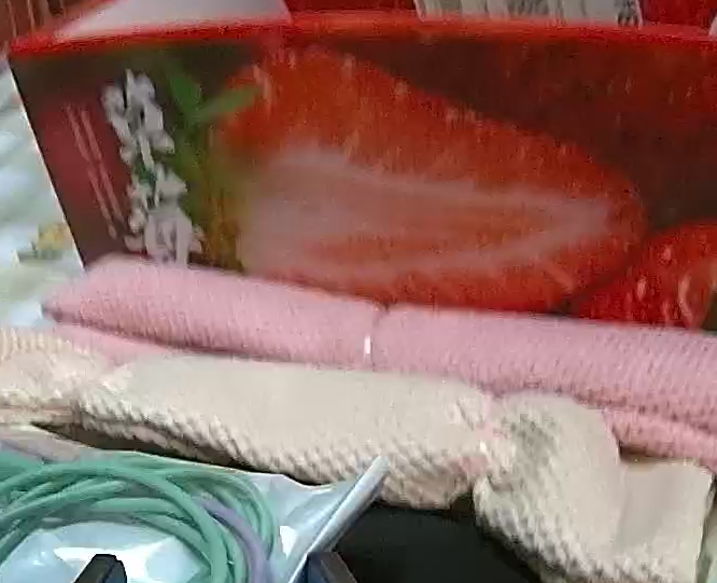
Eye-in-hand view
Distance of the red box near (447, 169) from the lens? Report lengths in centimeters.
26.0 cm
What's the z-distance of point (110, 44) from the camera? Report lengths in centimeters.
27.8 cm
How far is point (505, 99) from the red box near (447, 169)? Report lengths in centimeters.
3.3 cm
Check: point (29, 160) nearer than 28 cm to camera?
No
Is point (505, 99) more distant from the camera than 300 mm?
No
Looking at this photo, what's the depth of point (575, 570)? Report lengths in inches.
7.3 in
